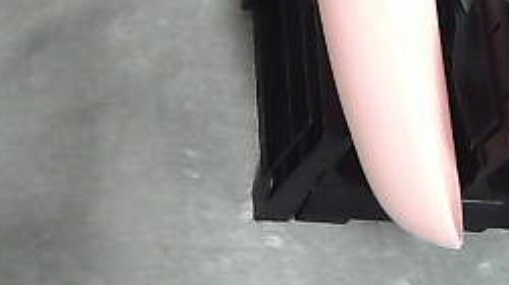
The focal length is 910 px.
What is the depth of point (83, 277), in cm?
37.1
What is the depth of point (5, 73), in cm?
39.3
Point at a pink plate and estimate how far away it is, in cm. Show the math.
Position in the image: (374, 3)
Edges: (323, 27), (435, 11)
Size in pixels = sqrt((435 - 323)^2 + (27 - 11)^2) = 113 px
True size ≈ 3.4 cm
Depth = focal length * true size / size in pixels = 910 * 3.4 / 113 = 27.4 cm
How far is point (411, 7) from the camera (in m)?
0.275
